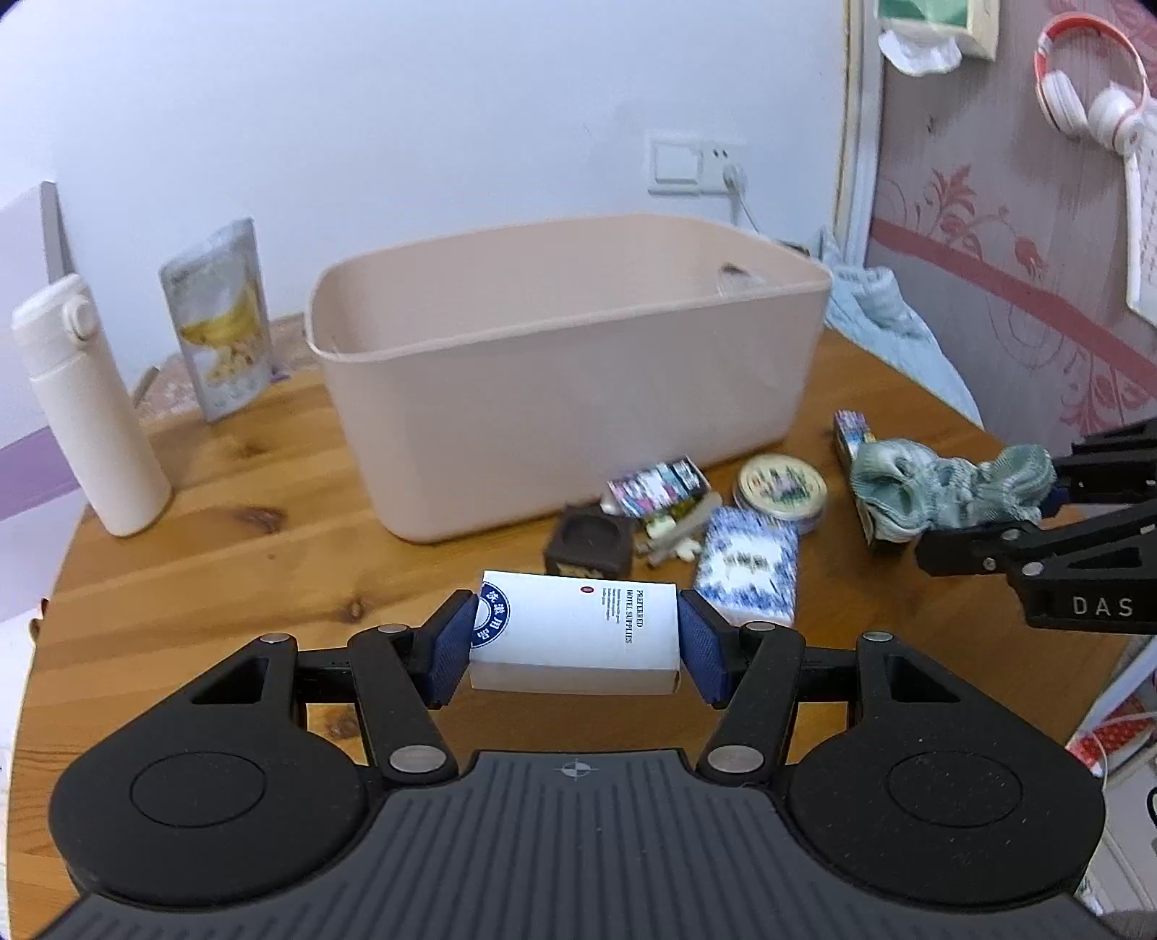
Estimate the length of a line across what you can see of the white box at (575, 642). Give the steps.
Actual size ≈ 3.3 cm
Edge pixels: (572, 694), (580, 578)
Size in pixels = sqrt((580 - 572)^2 + (694 - 578)^2) = 116 px
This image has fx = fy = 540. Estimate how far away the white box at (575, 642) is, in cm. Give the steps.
Distance from the camera = focal length * actual size / size in pixels = 540 * 3.3 / 116 = 15.4 cm
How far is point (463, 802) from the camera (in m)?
0.052
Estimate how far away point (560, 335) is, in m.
0.217
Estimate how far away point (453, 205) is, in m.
0.600
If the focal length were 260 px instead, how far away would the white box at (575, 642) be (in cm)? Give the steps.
Distance from the camera = focal length * actual size / size in pixels = 260 * 3.3 / 116 = 7.4 cm
